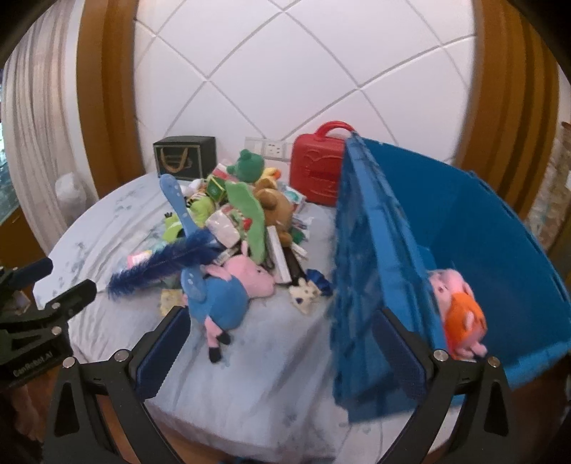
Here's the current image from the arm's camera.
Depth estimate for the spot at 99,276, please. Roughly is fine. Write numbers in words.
Forty-four centimetres.
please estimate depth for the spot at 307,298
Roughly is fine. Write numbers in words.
Forty-three centimetres.
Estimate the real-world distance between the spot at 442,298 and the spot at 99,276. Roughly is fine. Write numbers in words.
Seventy-six centimetres.
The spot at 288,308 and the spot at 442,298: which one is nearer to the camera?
The spot at 442,298.
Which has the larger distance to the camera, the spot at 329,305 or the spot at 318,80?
The spot at 318,80.
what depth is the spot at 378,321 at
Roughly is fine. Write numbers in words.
Ten centimetres.
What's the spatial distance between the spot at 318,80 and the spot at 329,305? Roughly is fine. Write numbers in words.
Seventy-two centimetres.
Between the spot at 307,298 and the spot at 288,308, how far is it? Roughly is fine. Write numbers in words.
Five centimetres.
